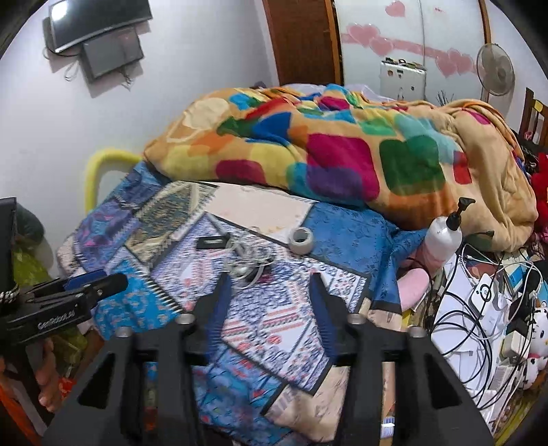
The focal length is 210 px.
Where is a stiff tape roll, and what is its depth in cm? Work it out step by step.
Pixel: (301, 239)
Edges: (301, 226), (301, 255)
Size in the image = 255 - 226 = 29 px
Physical size ≈ 4.3 cm
Depth = focal length · physical size / size in the image = 210 · 4.3 / 29 = 31.1 cm
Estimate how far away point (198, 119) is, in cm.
66.1
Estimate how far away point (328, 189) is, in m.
0.41
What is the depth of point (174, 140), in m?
0.64
